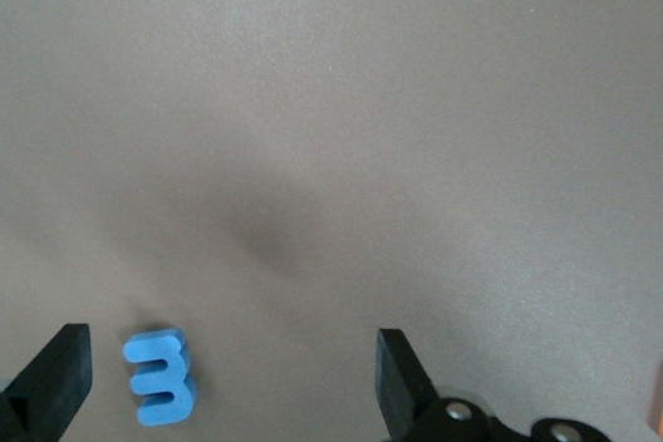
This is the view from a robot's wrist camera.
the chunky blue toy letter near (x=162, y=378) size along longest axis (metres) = 0.04
